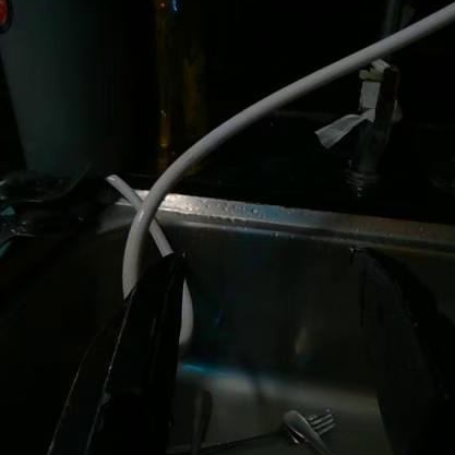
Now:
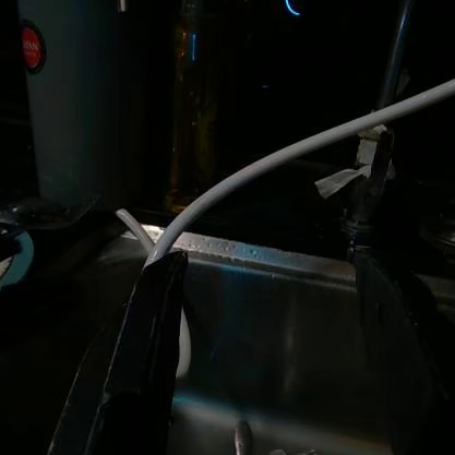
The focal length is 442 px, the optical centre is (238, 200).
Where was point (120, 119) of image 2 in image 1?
[102, 78]
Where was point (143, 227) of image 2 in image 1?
[136, 192]
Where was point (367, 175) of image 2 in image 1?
[371, 119]
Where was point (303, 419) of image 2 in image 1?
[317, 378]
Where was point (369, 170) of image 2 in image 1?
[373, 114]
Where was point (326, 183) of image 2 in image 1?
[328, 132]
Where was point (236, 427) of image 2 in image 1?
[248, 389]
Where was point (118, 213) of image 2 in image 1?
[109, 179]
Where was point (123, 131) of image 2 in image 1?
[107, 91]
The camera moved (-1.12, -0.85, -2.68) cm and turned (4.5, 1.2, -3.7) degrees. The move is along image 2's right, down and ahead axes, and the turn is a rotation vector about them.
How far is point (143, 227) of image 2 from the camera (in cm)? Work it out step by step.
Same point in image 1: (136, 192)
Lens distortion: small
Without the rotation = (136, 192) rotated by (-4.5, -1.2, 3.7) degrees = (126, 220)
Shift in x = 126 − 143 = -17 px
Pixels from centre = 126 − 238 = -112 px
Depth = (focal length × move right − pixels from centre × move ahead) ÷ shift = (442 × (-1.12) − (-112) × (-2.68)) ÷ (-17) = (-495.04 − 300.16) ÷ (-17) = -795.2 ÷ (-17) = 46.8 cm
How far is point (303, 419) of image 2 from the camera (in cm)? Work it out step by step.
Same point in image 1: (317, 378)
Lens distortion: small
Without the rotation = (317, 378) rotated by (-4.5, -1.2, 3.7) degrees = (297, 424)
Shift in x = 297 − 303 = -6 px, too small to triangulate
Depth ≈ 49.7 cm
